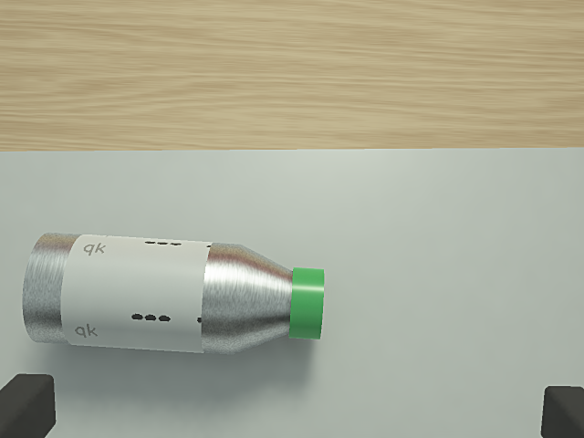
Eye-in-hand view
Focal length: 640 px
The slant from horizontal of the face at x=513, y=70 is 0°.
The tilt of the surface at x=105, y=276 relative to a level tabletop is 4°.
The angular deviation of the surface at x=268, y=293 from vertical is 66°.
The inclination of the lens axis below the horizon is 72°.
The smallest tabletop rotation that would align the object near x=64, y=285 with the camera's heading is 89°.
